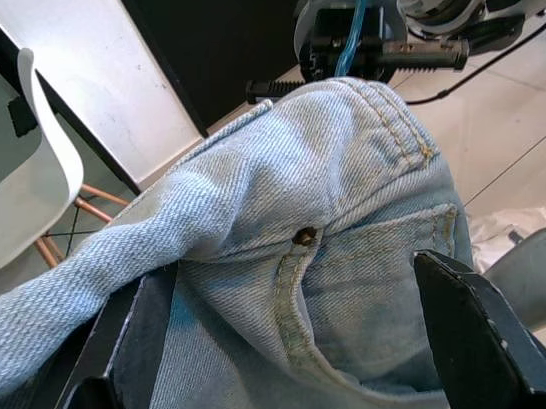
> Of point column 411, row 376 and point column 463, row 401, which one is farther from the camera?
point column 411, row 376
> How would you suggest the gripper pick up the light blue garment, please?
Pinch a fold of fabric firmly
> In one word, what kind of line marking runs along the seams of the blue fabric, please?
Stitching
> Depth to the small dull metal rivet at pixel column 302, row 236, please. Use inches. A rough figure will do. Leave out the unit.
4
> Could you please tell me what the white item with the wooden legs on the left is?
A chair
